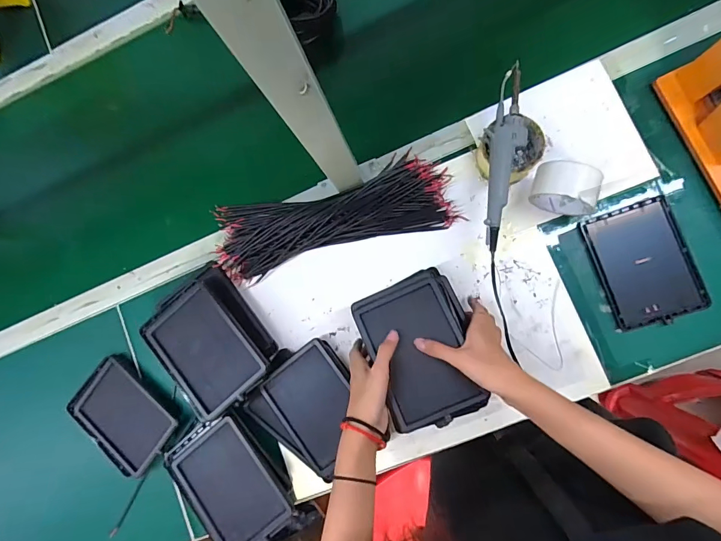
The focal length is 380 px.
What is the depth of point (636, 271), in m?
0.524
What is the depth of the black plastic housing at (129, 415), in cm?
61.7
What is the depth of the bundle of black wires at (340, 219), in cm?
58.0
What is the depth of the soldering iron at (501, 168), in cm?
50.8
